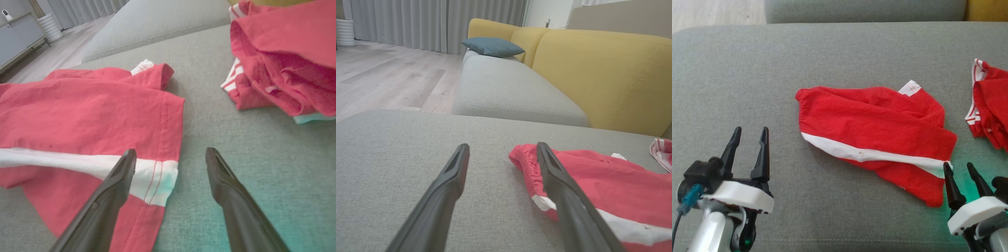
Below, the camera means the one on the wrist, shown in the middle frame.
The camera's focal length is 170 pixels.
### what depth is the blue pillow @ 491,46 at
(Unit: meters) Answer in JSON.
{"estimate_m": 1.612}

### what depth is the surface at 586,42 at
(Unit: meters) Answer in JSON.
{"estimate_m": 0.903}

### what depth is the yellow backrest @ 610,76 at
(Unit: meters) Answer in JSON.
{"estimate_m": 0.700}

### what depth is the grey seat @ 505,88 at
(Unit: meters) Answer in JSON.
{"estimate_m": 0.744}

